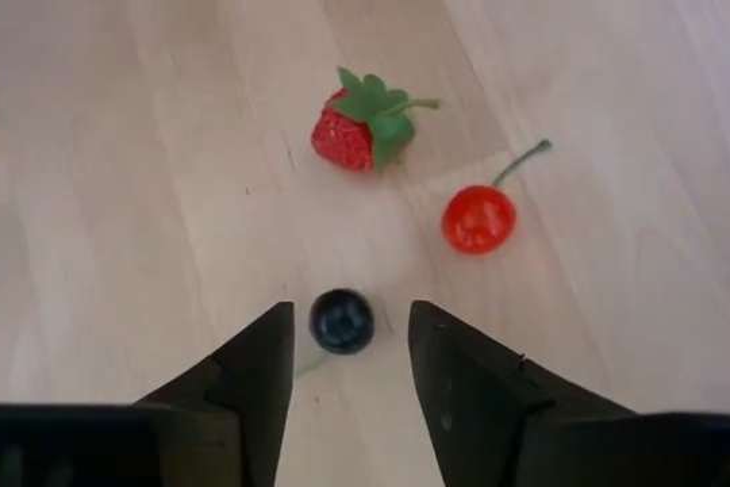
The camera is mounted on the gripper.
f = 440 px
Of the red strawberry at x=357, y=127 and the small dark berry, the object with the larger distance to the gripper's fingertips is the red strawberry.
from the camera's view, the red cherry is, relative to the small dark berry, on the right.
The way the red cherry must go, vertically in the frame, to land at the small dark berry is down.
